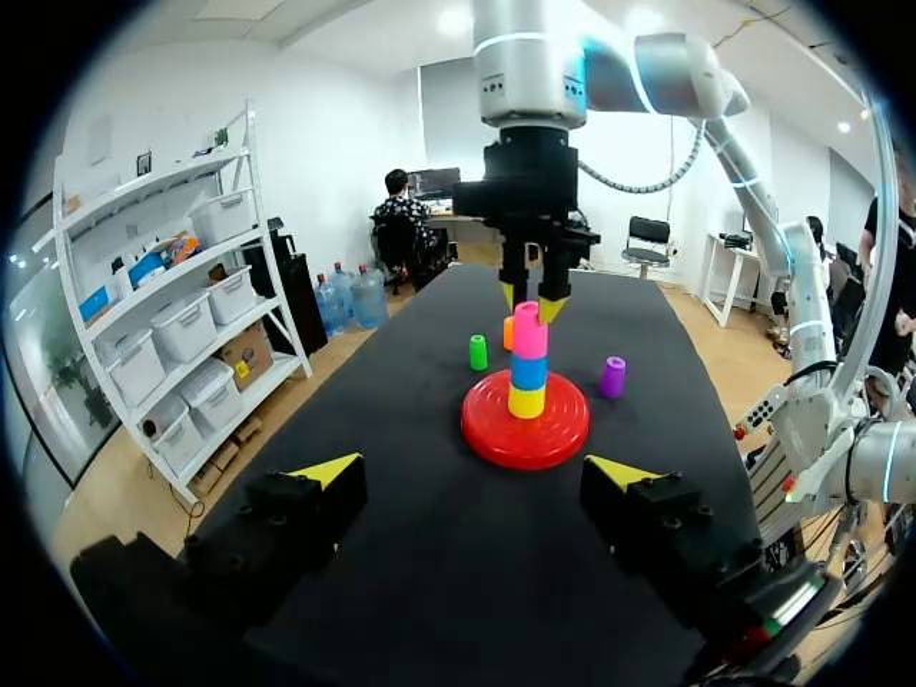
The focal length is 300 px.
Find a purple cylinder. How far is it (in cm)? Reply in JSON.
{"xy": [616, 368], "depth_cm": 39.5}
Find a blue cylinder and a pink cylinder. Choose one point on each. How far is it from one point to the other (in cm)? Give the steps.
Blue cylinder: at (530, 372), depth ≈ 33.9 cm
Pink cylinder: at (530, 335), depth ≈ 31.6 cm
Offset across the image ≈ 4.1 cm
Depth offset = 33.9 - 31.6 = 2.3 cm
Total distance = sqrt(offset across the image^2 + depth offset^2) = sqrt(4.1^2 + 2.3^2) = 4.7 cm
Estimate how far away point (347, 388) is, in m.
0.470
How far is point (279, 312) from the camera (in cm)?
159.1
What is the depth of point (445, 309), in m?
0.717
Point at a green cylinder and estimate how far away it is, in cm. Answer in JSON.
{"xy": [478, 342], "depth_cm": 48.1}
